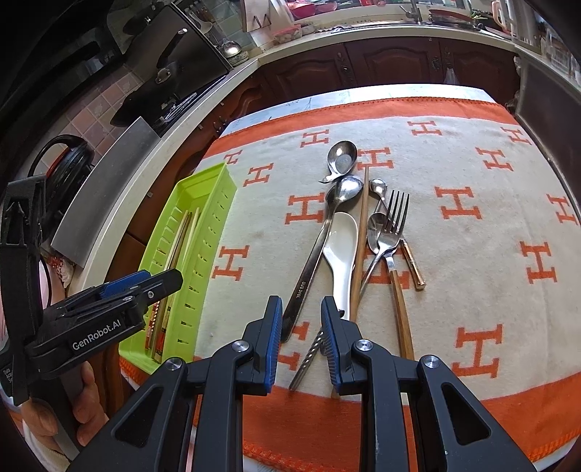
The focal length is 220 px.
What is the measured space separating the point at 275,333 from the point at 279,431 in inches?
5.50

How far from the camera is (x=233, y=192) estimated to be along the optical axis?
328mm

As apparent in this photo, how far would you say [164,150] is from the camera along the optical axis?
38.9 cm

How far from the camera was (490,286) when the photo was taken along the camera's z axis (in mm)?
142

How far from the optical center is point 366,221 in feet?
0.688

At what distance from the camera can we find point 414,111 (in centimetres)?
28.9

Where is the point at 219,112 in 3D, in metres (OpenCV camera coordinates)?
(-0.246, -0.414, 0.547)

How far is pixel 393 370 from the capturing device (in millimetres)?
62

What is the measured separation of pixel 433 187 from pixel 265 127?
36.1cm

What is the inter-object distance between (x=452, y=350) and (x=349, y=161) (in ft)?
0.816

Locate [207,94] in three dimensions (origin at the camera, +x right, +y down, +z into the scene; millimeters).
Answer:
(-286, -477, 518)

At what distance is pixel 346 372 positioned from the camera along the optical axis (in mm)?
69

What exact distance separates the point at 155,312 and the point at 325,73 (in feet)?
3.128

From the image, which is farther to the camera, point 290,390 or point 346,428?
point 290,390

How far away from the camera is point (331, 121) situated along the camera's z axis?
1.130 ft

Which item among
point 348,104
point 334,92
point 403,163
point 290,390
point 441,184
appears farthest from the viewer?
point 334,92

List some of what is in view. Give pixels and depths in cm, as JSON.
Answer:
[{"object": "soft cloth", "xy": [472, 232], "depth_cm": 17.1}, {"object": "white spoon", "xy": [339, 250], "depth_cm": 21.3}, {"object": "long steel spoon", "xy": [312, 254], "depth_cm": 22.3}, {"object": "fork", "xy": [393, 221], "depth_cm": 20.4}]

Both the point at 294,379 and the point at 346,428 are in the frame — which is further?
the point at 294,379
